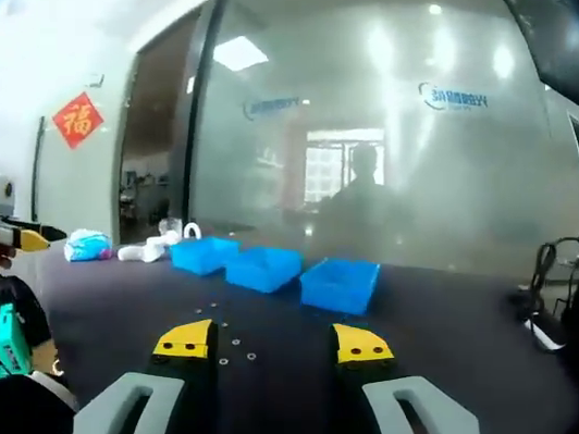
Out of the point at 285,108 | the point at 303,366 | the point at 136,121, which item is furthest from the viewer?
the point at 136,121

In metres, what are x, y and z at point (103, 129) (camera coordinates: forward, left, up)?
(1.215, 1.371, 0.658)

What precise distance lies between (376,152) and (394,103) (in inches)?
6.84

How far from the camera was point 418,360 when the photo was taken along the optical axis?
0.201 m

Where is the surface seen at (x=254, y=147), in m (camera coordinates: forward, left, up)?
(0.822, 0.129, 0.258)

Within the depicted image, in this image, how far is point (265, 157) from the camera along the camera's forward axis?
0.805 metres

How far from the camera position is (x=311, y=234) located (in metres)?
0.747

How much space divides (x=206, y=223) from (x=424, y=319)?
0.885 metres

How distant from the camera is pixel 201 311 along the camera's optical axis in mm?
315

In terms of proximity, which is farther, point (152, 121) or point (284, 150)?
point (152, 121)

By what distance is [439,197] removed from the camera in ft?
1.848

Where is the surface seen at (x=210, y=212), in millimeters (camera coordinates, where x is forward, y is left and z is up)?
(939, 333, 19)

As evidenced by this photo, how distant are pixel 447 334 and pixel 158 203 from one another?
1.481m

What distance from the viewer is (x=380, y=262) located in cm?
65.2

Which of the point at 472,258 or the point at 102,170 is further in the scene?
the point at 102,170

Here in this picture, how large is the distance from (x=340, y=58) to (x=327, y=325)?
798 millimetres

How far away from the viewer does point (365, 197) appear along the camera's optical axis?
0.663 meters

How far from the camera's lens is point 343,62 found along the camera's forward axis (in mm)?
650

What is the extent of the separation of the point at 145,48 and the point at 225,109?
1364mm

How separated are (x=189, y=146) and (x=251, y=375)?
980mm

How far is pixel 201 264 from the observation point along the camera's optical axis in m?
0.480

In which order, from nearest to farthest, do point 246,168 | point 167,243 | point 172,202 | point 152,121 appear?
point 167,243 → point 246,168 → point 172,202 → point 152,121

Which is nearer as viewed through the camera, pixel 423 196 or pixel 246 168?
pixel 423 196
